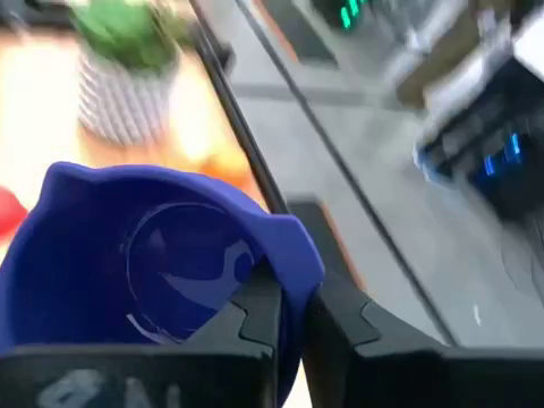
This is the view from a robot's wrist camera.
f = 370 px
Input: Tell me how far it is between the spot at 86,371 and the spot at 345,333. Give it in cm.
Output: 4 cm
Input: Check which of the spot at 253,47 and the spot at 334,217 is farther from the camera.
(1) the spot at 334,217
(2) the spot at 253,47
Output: (2)
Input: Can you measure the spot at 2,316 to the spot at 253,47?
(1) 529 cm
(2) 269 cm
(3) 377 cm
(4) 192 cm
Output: (2)
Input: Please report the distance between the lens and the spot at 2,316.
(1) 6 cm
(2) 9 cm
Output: (2)
